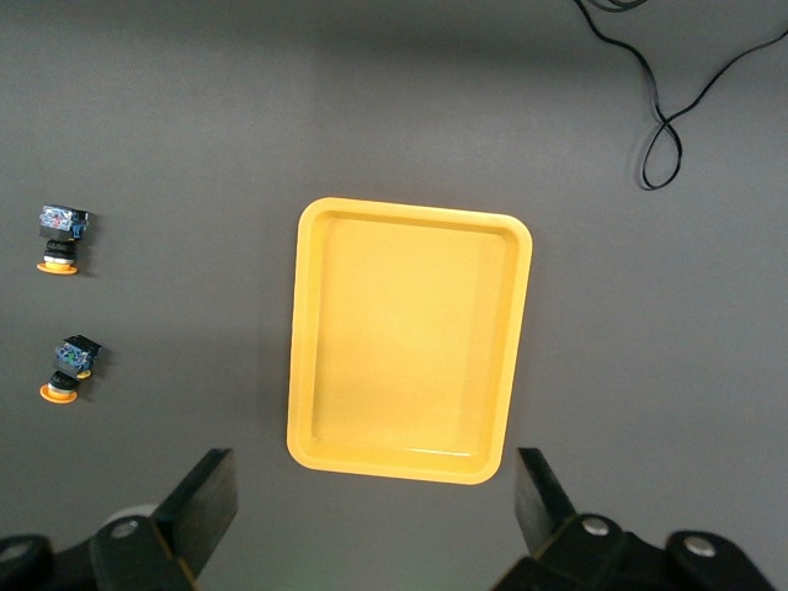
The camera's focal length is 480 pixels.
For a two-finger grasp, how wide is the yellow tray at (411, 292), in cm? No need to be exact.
Roughly 26 cm.

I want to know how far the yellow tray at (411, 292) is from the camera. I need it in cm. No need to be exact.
Roughly 57 cm.

